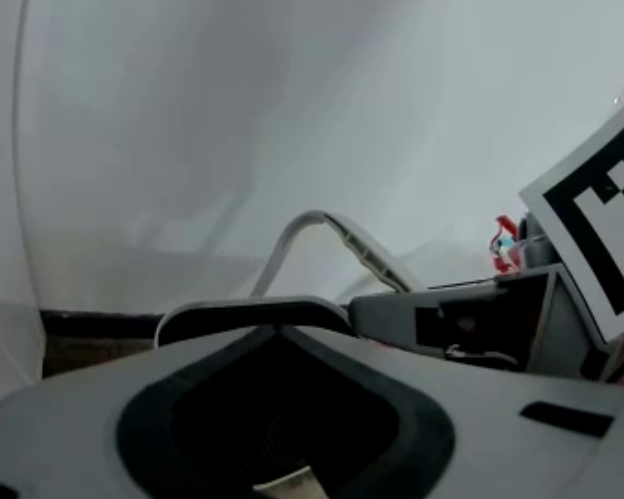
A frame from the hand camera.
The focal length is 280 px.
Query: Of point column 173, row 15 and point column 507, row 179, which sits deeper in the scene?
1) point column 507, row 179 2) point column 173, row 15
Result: 1) point column 507, row 179
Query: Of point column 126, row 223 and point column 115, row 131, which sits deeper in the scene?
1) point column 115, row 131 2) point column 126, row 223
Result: 2) point column 126, row 223
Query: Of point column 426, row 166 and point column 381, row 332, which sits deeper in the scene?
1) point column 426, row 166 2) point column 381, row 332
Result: 1) point column 426, row 166
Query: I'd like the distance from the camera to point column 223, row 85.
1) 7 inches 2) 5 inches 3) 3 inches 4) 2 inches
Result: 1) 7 inches
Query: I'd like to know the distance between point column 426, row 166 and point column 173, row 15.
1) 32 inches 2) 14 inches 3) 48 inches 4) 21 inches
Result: 2) 14 inches
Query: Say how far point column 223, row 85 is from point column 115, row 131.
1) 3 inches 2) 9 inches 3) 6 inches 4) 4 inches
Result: 4) 4 inches
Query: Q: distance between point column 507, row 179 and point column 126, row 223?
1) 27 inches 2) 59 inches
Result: 1) 27 inches
